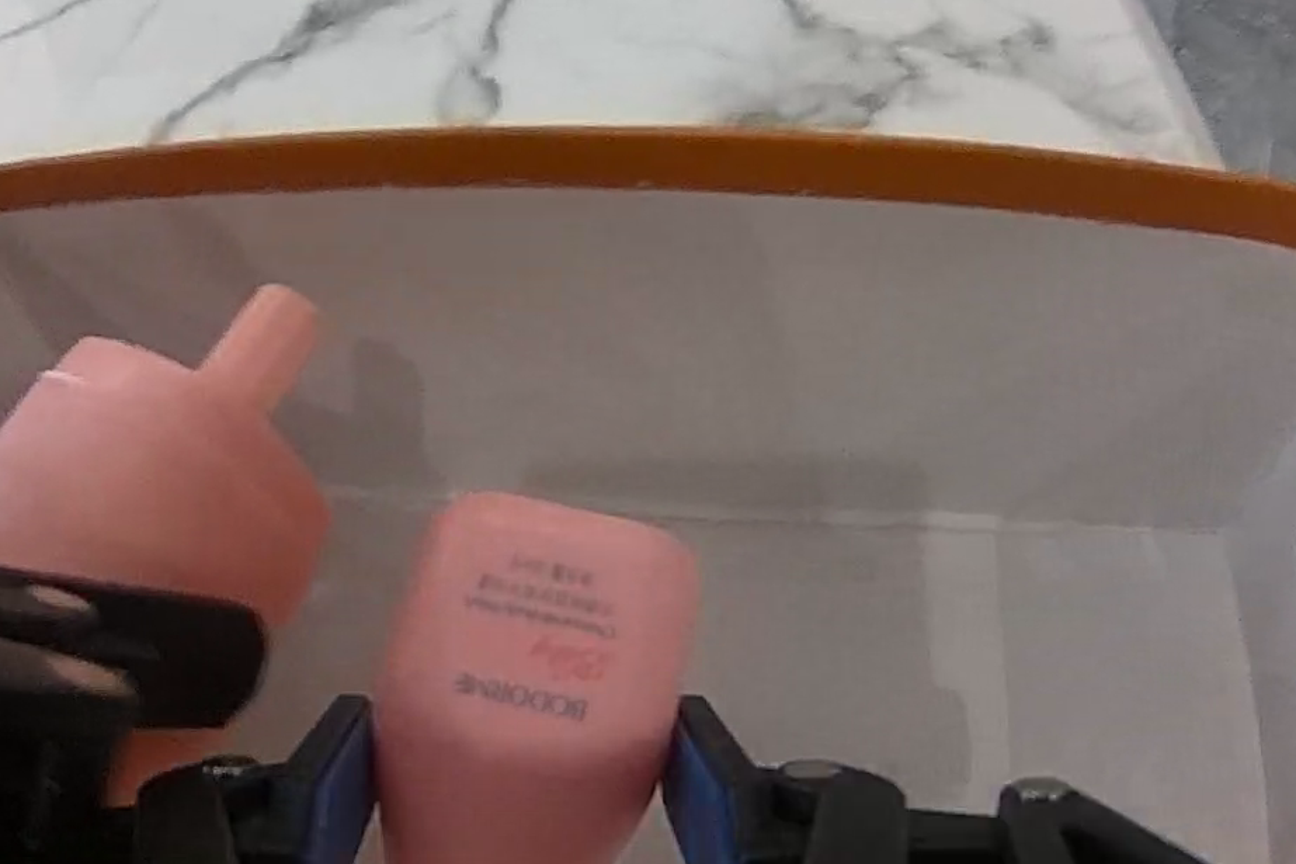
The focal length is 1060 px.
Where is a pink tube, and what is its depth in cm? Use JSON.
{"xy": [534, 691], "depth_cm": 13.5}
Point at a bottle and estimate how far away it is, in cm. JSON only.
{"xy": [145, 495], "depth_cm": 13.9}
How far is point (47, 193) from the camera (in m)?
0.178
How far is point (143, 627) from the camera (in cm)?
11.7
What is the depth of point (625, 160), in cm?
16.0
